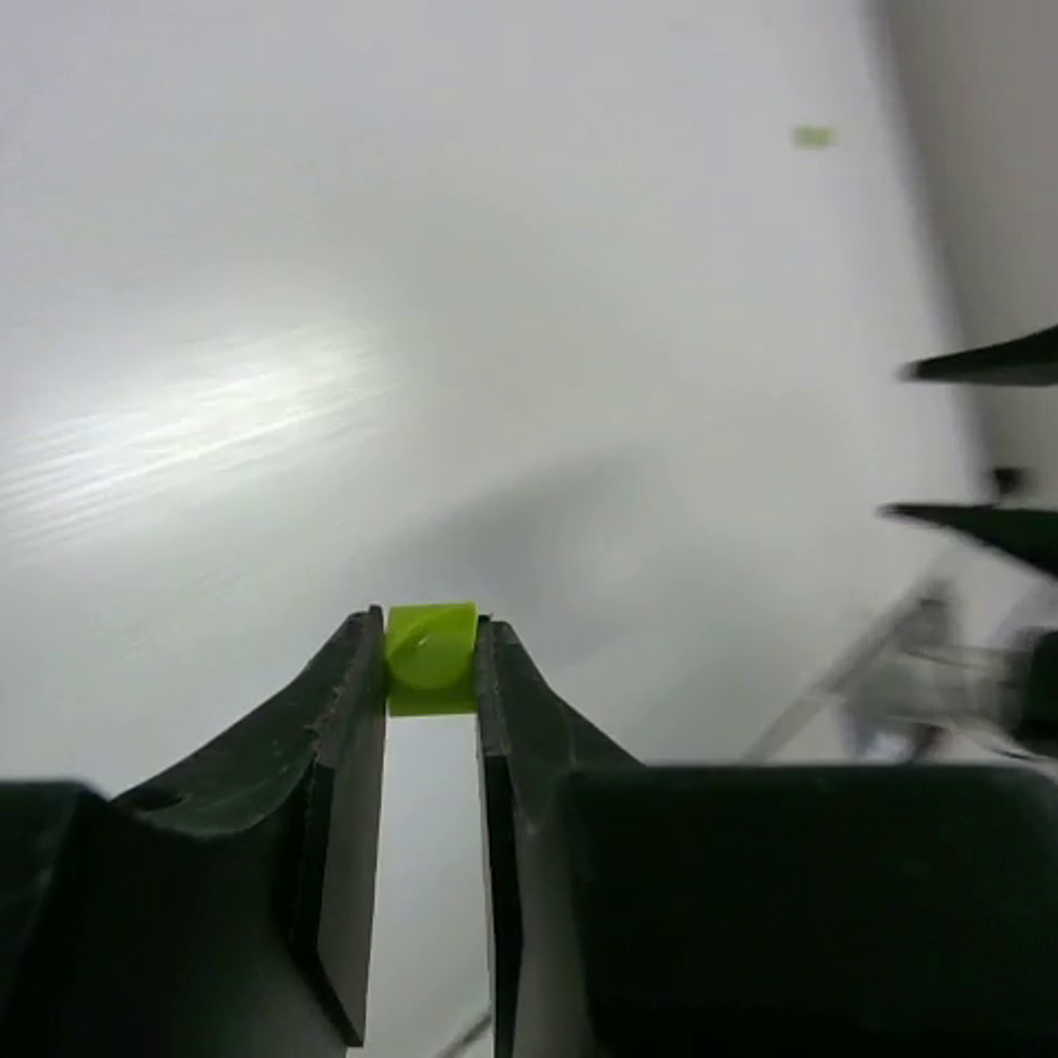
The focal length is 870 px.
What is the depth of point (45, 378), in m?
0.34
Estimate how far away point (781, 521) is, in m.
0.61
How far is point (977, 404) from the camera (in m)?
0.80
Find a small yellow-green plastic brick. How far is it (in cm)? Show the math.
Position in the image: (430, 640)
Opposite edges: (430, 605), (430, 715)
Size in pixels = 715 − 605 = 110 px
Actual size ≈ 1.8 cm
Depth = focal length × actual size / size in pixels = 870 × 1.8 / 110 = 14.2 cm
